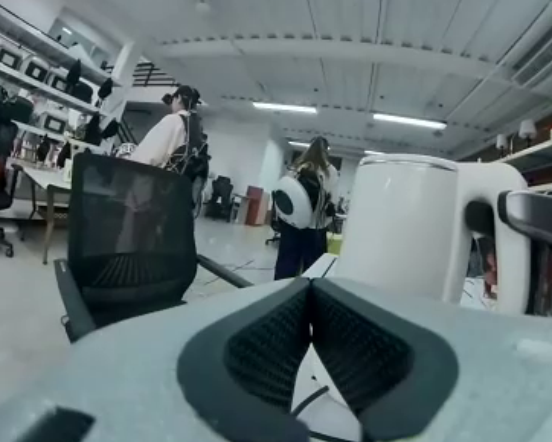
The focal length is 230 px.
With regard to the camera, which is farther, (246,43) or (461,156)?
(461,156)

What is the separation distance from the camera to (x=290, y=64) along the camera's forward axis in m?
2.919

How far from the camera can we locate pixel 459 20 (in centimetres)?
121.4

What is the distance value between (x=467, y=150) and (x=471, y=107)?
5.432 ft

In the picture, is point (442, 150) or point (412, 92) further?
point (442, 150)

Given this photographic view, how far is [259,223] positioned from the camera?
5734 mm

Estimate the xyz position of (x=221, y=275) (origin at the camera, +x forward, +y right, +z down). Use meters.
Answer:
(0.937, -0.214, 0.217)

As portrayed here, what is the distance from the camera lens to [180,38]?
272.5cm

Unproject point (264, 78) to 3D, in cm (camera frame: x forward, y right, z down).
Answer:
(353.7, -26.3, -246.4)

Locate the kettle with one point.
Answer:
(403, 227)

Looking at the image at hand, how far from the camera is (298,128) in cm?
513.0

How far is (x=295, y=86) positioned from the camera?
357.0 cm

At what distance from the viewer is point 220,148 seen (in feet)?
16.941

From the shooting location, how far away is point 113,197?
29.35 inches

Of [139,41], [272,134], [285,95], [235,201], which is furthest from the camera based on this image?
[235,201]

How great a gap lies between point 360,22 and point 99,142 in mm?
3424

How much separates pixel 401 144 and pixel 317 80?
2.745 meters

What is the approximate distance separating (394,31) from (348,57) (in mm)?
635
